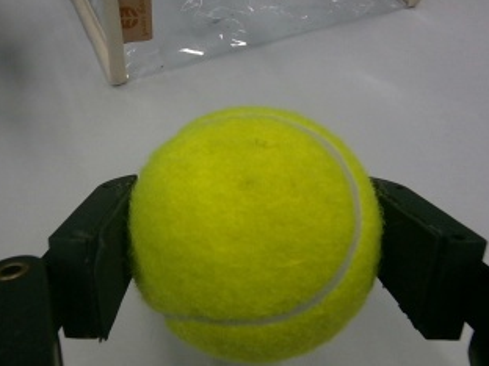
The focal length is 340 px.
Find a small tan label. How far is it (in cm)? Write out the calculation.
Position in the image: (135, 14)
Endpoints: (121, 17), (151, 17)
Size in pixels = 151 - 121 = 30 px
Real size ≈ 1.6 cm
Depth = focal length * real size / size in pixels = 340 * 1.6 / 30 = 18.1 cm
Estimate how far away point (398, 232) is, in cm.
7.9
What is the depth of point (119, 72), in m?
0.21
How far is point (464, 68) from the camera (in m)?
0.24
